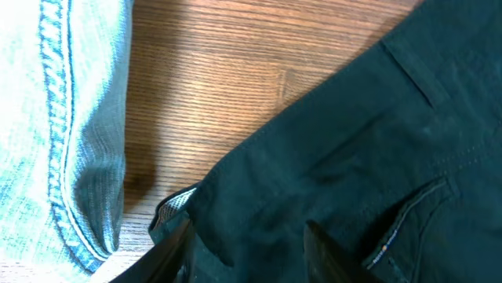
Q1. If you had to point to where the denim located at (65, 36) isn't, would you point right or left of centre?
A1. Right

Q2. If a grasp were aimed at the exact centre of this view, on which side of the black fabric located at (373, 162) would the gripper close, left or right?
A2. Left

